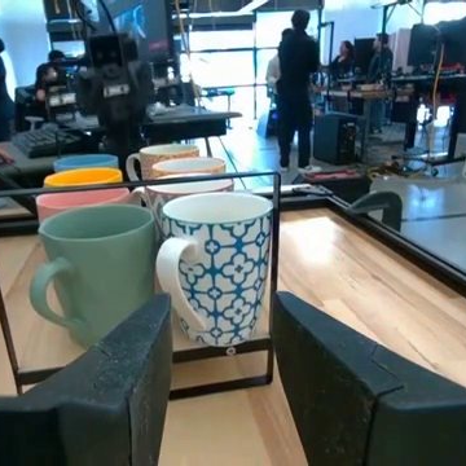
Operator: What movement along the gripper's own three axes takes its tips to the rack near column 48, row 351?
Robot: Left by 0.117 m, down by 0.143 m, forward by 0.176 m.
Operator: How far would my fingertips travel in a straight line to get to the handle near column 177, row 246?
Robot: 0.177 m.
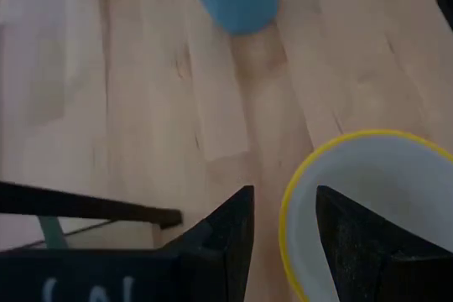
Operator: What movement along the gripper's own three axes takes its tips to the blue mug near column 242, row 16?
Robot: Left by 0.033 m, up by 0.090 m, forward by 0.186 m.
